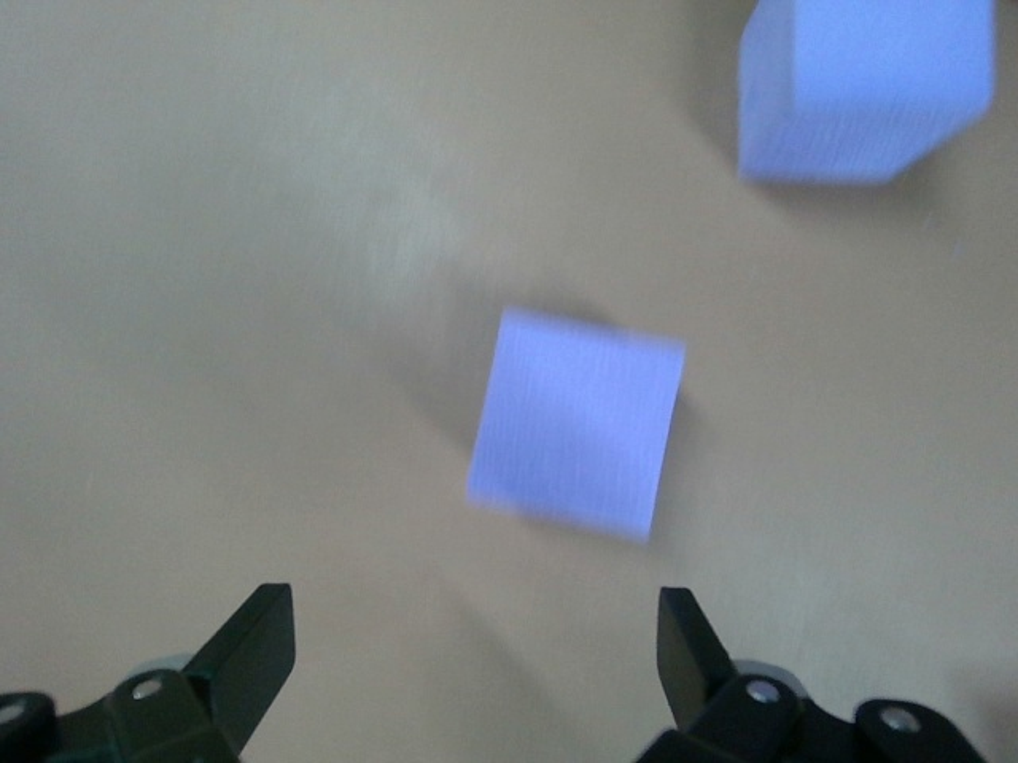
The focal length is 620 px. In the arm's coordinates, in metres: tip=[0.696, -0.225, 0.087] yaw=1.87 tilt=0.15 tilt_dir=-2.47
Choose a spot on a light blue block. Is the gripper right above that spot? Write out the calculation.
Light blue block: at (853, 86)
Going straight down, the gripper lands at: (502, 547)
Gap right in the image ≈ 0.120 m
Gap up in the image ≈ 0.157 m
Image right, in the arm's axes = (cos(yaw), sin(yaw)) = (cos(1.87), sin(1.87)) = (-0.295, 0.956)
Image up, in the arm's axes = (-sin(yaw), cos(yaw)) = (-0.956, -0.295)
Move = gap right * image right + gap up * image up = 0.120 * (-0.295, 0.956) + 0.157 * (-0.956, -0.295) = (-0.185, 0.068) m
New position = tip + move = (0.696, -0.225) + (-0.185, 0.068) = (0.511, -0.157) m
Distance to move = sqrt((-0.185)^2 + 0.068^2) = 0.197 m
Lined up (within 0.02 m)? 0.197 >= 0.02, so no
